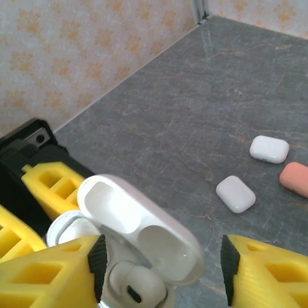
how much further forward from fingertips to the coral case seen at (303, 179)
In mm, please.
247
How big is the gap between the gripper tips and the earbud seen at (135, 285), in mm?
18
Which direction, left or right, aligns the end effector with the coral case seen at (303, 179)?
right
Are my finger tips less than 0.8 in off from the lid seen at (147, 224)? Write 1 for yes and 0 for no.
1
